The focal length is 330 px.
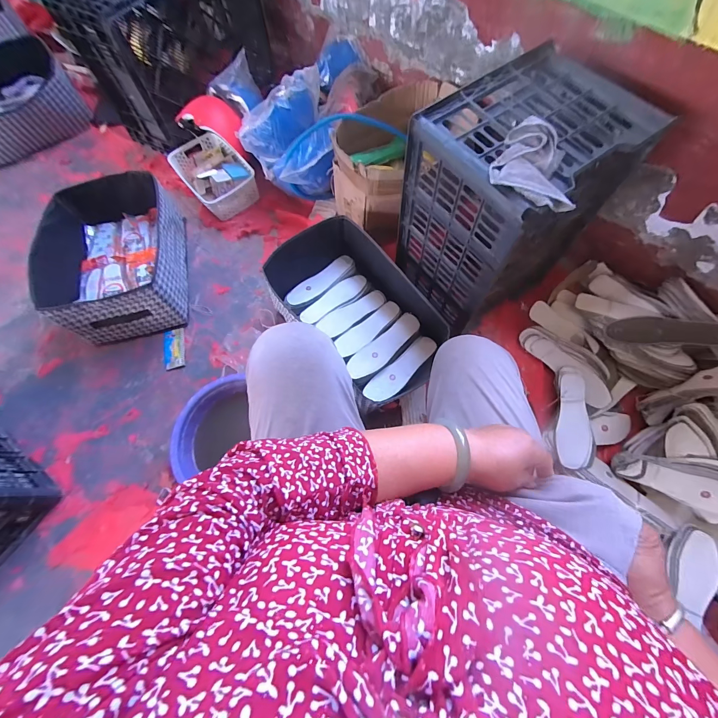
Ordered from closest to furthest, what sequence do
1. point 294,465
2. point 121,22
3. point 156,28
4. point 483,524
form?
1. point 483,524
2. point 294,465
3. point 121,22
4. point 156,28

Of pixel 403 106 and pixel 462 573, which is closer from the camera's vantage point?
pixel 462 573

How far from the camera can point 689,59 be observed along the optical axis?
0.569 metres

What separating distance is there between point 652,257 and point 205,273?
125.2 cm

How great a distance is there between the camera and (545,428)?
806 millimetres

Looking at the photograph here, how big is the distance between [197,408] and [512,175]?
2.569 ft

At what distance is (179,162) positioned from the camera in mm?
1103

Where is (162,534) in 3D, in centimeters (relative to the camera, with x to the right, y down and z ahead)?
(-12.9, 11.6, 21.6)

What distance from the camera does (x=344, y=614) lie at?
0.176 meters

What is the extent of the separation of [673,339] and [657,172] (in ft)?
1.233

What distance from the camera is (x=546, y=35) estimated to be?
687mm

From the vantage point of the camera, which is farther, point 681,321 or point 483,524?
point 681,321

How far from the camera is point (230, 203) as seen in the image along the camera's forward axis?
1.066 m

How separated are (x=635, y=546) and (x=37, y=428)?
49.14 inches

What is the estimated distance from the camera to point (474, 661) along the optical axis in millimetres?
155

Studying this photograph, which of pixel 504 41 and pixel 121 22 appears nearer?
pixel 504 41

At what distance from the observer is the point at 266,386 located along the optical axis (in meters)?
0.396

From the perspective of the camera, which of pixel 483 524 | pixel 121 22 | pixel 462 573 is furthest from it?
pixel 121 22

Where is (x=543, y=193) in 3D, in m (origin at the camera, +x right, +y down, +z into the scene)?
(0.266, -0.238, 0.474)

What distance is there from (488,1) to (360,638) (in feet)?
3.689

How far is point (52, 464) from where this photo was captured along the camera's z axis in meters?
0.861

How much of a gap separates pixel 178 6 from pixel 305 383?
1495 mm

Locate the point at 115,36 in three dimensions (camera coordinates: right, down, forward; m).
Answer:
(-0.636, -0.841, 0.856)
